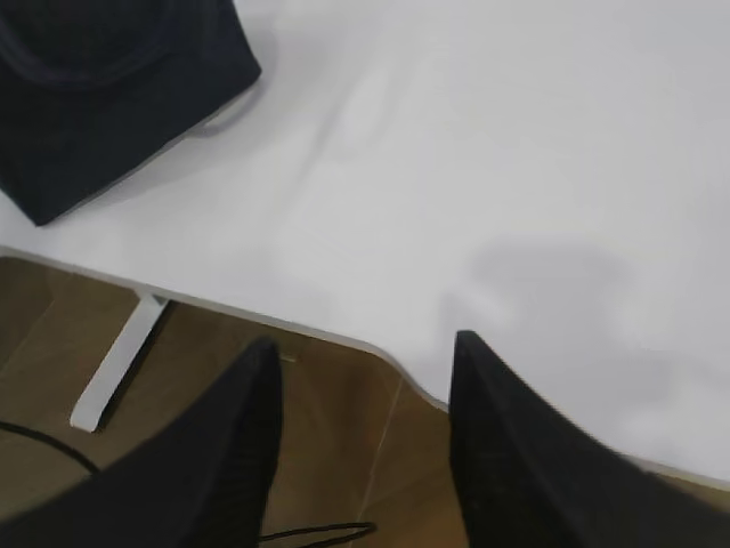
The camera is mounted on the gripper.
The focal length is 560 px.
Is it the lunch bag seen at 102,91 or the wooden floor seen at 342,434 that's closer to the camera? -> the lunch bag
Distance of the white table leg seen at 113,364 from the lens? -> 1217 mm
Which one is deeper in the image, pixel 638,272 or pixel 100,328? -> pixel 100,328
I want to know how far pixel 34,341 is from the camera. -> 1308 mm
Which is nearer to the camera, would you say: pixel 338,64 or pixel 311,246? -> pixel 311,246
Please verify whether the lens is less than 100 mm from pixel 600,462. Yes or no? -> yes
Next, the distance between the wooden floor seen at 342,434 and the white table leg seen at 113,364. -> 521 mm
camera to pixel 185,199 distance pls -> 452 mm
